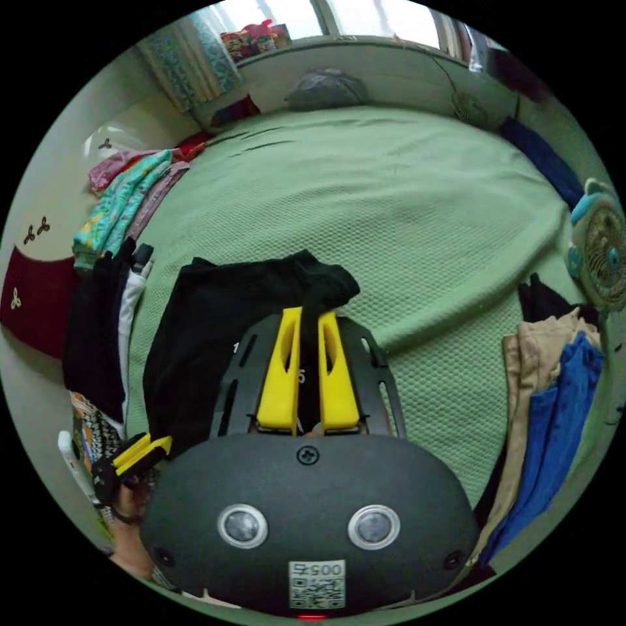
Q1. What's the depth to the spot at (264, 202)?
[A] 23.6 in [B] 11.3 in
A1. [B] 11.3 in

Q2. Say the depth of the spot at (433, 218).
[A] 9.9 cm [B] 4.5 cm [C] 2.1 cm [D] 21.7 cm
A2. [D] 21.7 cm

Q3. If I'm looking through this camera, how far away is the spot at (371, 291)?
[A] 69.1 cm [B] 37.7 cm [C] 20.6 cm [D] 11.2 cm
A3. [C] 20.6 cm

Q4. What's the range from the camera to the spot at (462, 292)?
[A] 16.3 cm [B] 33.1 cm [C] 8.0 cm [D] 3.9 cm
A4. [A] 16.3 cm

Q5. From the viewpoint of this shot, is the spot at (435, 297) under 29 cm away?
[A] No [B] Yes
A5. [B] Yes

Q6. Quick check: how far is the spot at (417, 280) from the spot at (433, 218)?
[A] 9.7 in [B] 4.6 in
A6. [B] 4.6 in

